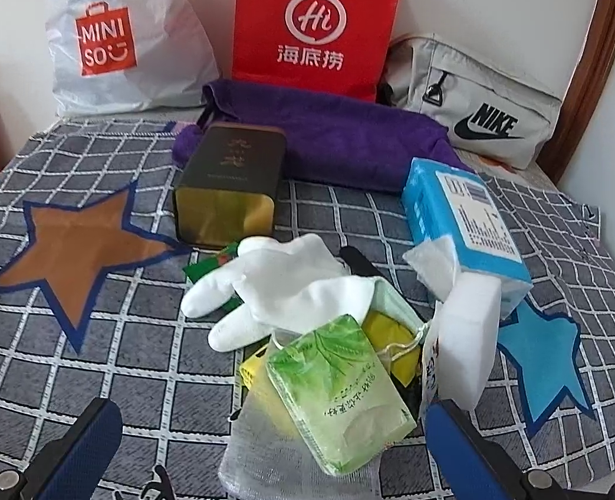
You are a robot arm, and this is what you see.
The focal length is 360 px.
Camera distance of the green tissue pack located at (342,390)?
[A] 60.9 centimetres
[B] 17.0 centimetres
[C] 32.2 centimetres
[B]
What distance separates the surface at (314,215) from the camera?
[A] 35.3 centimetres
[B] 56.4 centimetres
[A]
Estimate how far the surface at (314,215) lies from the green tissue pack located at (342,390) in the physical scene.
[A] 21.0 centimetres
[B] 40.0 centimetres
[A]
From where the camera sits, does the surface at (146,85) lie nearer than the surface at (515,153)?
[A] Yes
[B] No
[A]
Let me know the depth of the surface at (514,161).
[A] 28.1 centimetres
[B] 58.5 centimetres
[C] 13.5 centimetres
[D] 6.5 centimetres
[B]
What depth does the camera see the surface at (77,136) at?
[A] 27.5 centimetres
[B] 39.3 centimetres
[B]
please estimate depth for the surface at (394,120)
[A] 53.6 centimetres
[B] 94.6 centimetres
[A]
